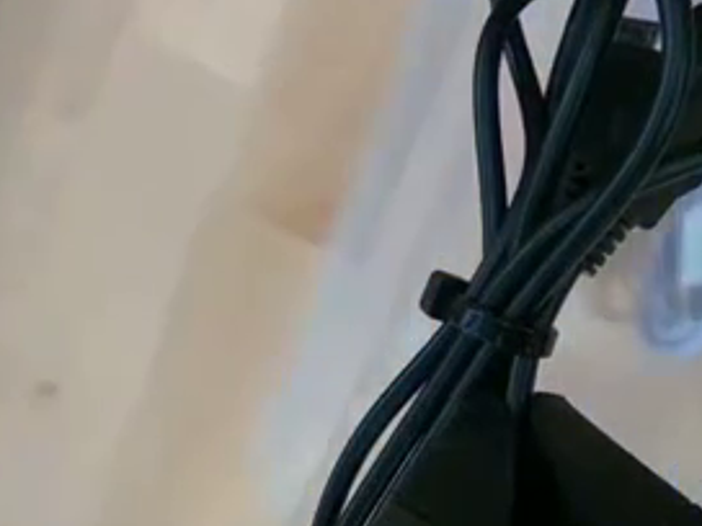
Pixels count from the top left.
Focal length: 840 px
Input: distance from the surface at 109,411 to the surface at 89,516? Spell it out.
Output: four centimetres
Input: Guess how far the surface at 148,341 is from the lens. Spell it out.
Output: twenty-seven centimetres
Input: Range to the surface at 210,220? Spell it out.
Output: twenty-six centimetres
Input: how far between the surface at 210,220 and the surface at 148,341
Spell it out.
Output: five centimetres
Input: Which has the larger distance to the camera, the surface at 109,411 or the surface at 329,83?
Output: the surface at 109,411
